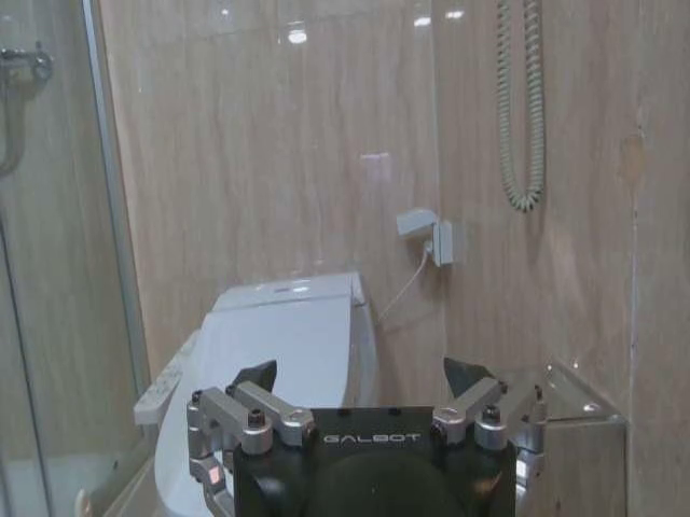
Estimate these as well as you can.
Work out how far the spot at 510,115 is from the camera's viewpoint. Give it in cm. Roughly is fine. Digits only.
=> 58
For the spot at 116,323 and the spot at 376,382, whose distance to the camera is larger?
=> spot at 116,323
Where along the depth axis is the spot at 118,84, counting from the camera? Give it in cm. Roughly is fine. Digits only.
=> 115
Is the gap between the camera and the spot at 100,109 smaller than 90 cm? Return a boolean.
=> False
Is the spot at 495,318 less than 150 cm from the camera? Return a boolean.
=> True
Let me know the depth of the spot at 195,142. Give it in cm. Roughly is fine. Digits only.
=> 114
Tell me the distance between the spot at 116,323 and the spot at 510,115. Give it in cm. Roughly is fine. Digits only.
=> 125
